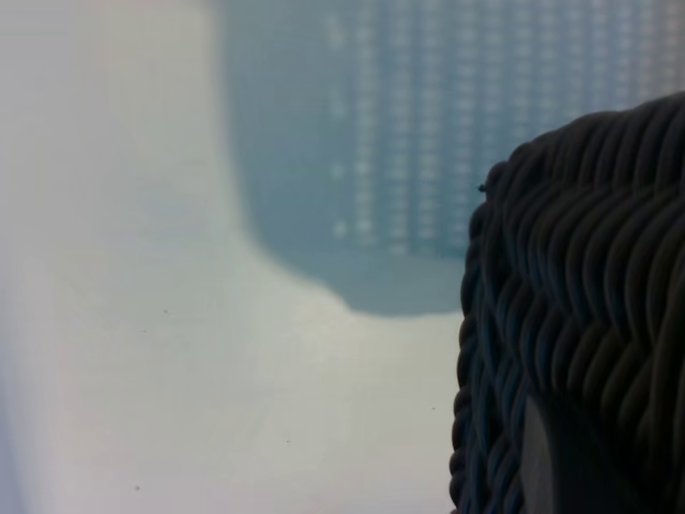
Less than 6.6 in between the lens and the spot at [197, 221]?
Yes
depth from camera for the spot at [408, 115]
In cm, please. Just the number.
11.8
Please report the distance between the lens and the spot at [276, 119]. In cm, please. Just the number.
11.3
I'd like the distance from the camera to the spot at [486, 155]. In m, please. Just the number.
0.125
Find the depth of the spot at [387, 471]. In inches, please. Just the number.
6.1
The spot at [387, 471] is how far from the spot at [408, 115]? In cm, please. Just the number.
9.8
